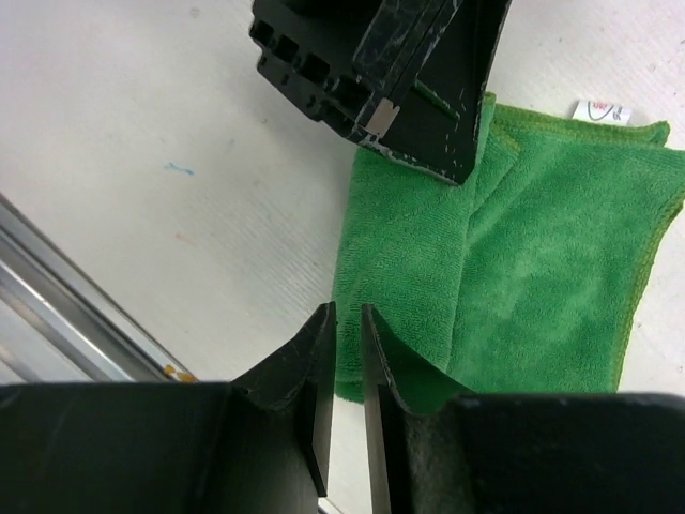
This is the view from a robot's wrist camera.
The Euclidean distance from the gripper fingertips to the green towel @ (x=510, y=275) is 10 centimeters.
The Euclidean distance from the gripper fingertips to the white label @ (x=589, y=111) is 17 centimeters.
